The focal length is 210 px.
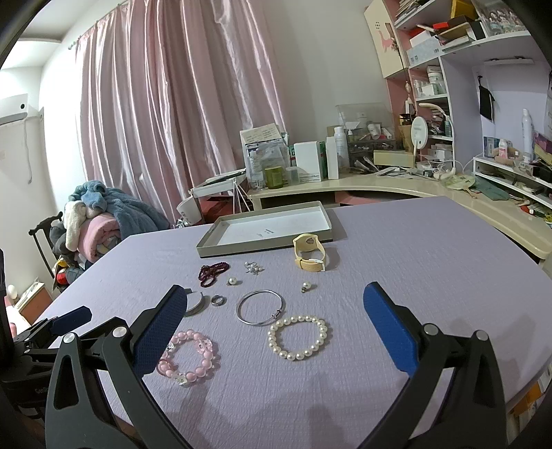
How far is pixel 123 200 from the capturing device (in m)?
1.102

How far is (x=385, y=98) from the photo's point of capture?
104.3 centimetres

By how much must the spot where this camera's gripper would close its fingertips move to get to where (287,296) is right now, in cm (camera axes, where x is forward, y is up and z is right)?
(17.1, -6.9, 1.7)

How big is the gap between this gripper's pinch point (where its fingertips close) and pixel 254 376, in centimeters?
14.0

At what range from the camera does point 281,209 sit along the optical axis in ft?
1.966

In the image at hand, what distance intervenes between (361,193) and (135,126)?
1437 millimetres

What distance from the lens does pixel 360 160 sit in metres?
1.041

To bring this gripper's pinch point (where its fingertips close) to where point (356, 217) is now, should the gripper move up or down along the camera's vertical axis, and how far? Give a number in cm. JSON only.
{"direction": "up", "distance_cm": 5.4}

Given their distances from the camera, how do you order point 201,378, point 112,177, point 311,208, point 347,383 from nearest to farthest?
point 347,383
point 201,378
point 311,208
point 112,177

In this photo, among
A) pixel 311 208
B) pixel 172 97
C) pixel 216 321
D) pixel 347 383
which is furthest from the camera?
pixel 172 97

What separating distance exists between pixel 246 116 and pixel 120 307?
3.827 ft

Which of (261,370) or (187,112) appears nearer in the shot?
(261,370)

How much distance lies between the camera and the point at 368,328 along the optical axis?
21.5cm

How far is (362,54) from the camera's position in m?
0.946

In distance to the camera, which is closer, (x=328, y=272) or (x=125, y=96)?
(x=328, y=272)

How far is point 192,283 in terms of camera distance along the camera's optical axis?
14.55 inches

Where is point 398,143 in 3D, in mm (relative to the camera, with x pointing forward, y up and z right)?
(1045, 482, 733)

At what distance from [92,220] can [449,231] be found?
1496 millimetres

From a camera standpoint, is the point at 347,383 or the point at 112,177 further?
the point at 112,177

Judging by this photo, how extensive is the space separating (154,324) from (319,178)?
948 millimetres

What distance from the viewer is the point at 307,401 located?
14.9 centimetres

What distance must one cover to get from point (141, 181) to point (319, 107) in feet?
4.243

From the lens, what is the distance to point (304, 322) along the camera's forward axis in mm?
248

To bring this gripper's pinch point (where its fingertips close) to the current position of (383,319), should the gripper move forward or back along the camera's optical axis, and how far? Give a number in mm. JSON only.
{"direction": "back", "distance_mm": 47}

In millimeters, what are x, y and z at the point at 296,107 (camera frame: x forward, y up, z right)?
(1124, 695, 122)

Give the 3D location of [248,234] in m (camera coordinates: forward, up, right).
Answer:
(0.528, -0.025, -0.067)

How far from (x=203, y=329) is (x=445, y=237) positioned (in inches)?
18.54
